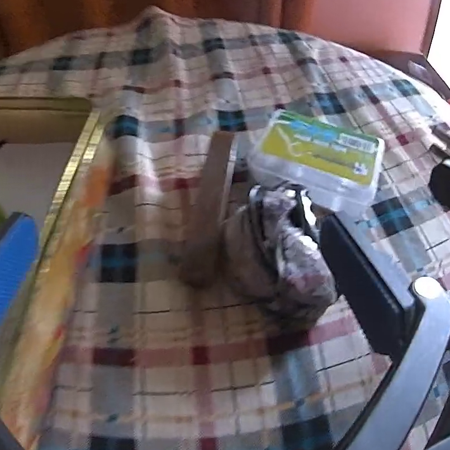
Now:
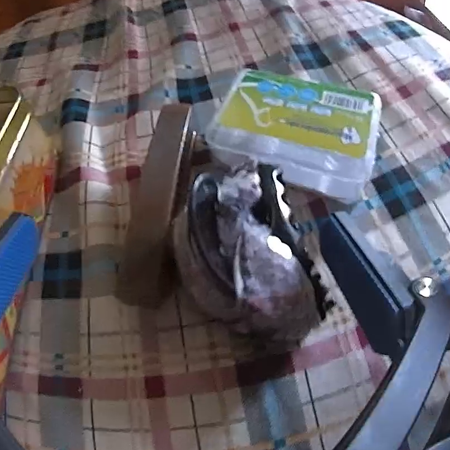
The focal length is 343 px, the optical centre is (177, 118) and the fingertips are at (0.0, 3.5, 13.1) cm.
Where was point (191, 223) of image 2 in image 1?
[247, 221]
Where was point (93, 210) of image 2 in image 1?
[149, 211]
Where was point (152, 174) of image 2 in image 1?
[208, 185]
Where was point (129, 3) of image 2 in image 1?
[173, 36]
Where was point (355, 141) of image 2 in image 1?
[364, 173]
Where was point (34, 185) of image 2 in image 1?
[96, 186]
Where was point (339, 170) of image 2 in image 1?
[349, 194]
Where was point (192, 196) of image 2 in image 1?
[248, 202]
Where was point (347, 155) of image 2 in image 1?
[357, 183]
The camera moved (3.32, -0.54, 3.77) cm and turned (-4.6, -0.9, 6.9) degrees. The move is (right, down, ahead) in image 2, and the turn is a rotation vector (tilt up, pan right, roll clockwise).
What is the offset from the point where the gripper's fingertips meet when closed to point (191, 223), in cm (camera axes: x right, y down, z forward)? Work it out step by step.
Match in image 1: (247, 221)
Lens distortion: too large to triangulate
Estimated depth ≈ 11.5 cm
Right of the camera = (x - centre x) × depth / focal length = (191 - 177) × 11.5 / 343 = 0.5 cm
Down from the camera = (y - centre y) × depth / focal length = (223 - 118) × 11.5 / 343 = 3.5 cm
From the fingertips = (right, down, depth) - fingertips = (0.5, 3.5, 11.5) - (0.0, 3.5, 13.1) = (0.5, 0.0, -1.6) cm
If I closed now, would that point be between the fingertips? yes
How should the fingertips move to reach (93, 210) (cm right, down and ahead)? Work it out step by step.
Match in image 1: (149, 211)
Lens distortion: small
Corrected for the turn = (149, 211) rotated by (4.6, 0.9, -6.9) degrees = (164, 184)
Shift in x = 164 - 93 = 71 px
Pixels from centre = 164 - 177 = -13 px
Depth = (focal length × move right - pixels from centre × move ahead) / shift = (343 × 3.32 - (-13) × 3.77) / 71 = (1138.76 - (-49.01)) / 71 = 1187.77 / 71 = 16.7 cm
Right of the camera ≈ -4.3 cm
Down from the camera ≈ 4.8 cm
From the fingertips = (right, down, depth) - fingertips = (-4.3, 4.8, 16.7) - (0.0, 3.5, 13.1) = (-4.3, 1.3, 3.6) cm
If I closed now, would that point be between the fingertips? no
